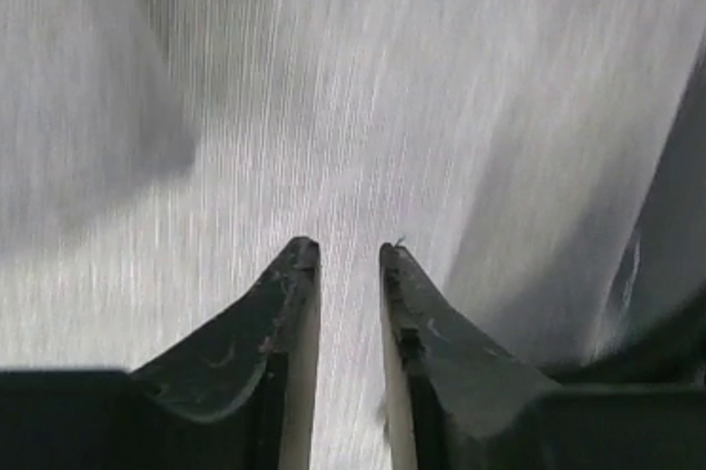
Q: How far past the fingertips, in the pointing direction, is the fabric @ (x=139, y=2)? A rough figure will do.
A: 4 cm
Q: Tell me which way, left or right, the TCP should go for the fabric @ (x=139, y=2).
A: left
